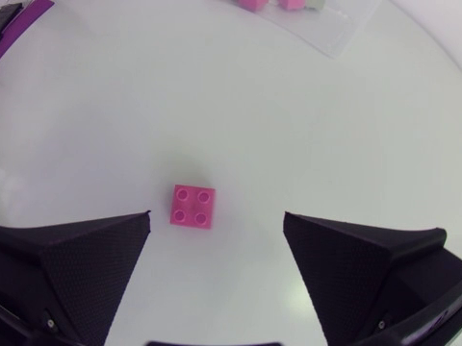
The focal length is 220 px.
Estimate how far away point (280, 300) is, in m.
0.15
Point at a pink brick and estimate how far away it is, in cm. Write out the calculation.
Location: (192, 198)
Opposite edges: (172, 204), (212, 209)
Size in pixels = √((212 - 172)² + (209 - 204)²) = 40 px
True size ≈ 3.1 cm
Depth = focal length × true size / size in pixels = 220 × 3.1 / 40 = 17.1 cm
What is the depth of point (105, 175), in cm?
19.0
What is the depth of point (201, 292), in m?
0.16
